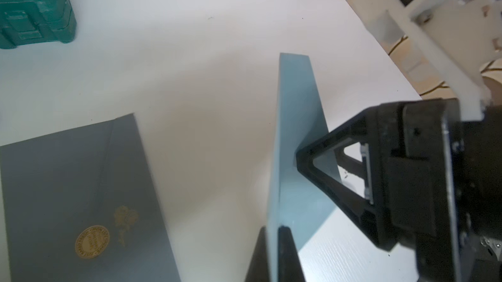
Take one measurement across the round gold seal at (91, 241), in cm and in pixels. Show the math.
True size ≈ 2.5 cm
Edge pixels: (82, 232), (102, 251)
Size in the image = √((102 − 82)² + (251 − 232)²) = 28 px
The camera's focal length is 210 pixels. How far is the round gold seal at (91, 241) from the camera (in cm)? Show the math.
Distance = focal length × true size / size in the image = 210 × 2.5 / 28 = 18.8 cm
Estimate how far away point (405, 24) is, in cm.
11.3
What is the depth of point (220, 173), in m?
0.26
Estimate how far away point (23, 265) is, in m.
0.17
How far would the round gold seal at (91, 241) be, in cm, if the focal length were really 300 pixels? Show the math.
Distance = focal length × true size / size in the image = 300 × 2.5 / 28 = 26.8 cm
